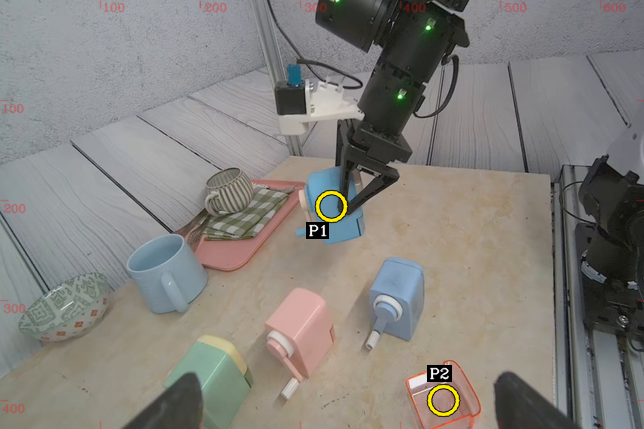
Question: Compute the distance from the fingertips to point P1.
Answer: The fingertips are 269 mm from point P1.

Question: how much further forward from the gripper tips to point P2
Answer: Looks like 136 mm.

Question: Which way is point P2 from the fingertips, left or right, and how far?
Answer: Roughly 110 mm to the right for point P2.

